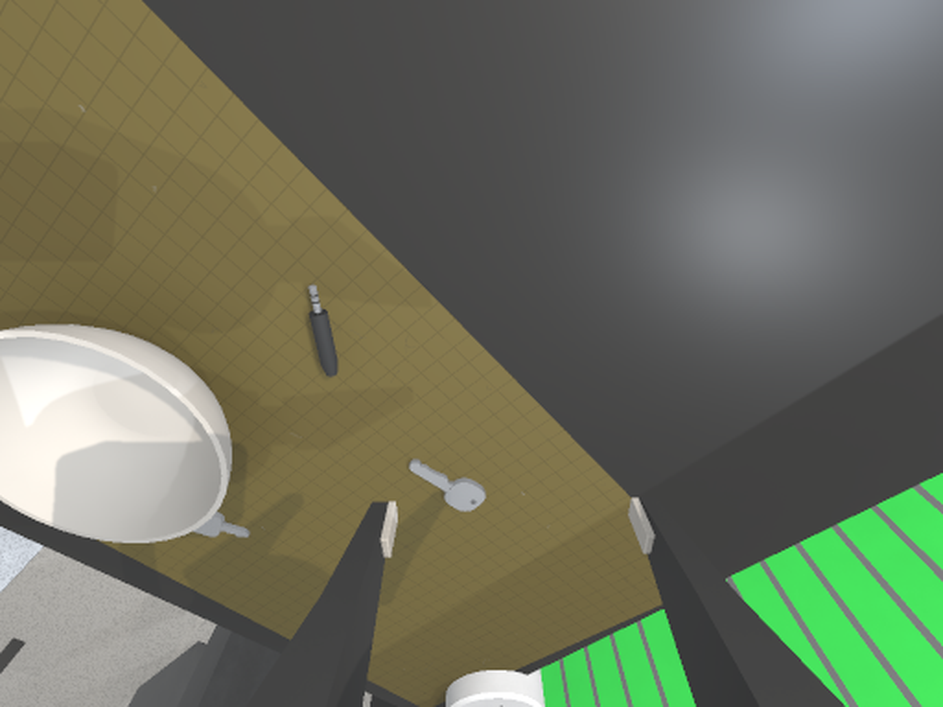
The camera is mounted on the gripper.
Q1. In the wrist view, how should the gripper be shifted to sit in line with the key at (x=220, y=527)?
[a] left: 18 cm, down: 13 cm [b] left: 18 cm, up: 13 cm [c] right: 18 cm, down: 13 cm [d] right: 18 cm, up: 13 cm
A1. a

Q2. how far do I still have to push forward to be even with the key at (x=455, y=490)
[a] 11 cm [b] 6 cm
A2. a

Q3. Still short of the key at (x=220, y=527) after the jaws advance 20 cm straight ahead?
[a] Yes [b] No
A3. b

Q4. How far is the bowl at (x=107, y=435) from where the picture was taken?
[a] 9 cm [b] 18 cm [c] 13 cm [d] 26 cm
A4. d

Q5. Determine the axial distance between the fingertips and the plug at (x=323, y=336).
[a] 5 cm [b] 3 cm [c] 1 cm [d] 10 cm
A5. d

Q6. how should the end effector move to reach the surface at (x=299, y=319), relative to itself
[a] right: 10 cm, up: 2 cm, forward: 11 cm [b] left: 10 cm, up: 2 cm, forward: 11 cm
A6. b

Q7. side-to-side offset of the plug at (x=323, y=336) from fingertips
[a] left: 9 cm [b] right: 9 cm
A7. a

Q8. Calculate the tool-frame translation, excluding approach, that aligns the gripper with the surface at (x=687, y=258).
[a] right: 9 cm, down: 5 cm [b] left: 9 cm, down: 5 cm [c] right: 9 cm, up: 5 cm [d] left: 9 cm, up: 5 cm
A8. c

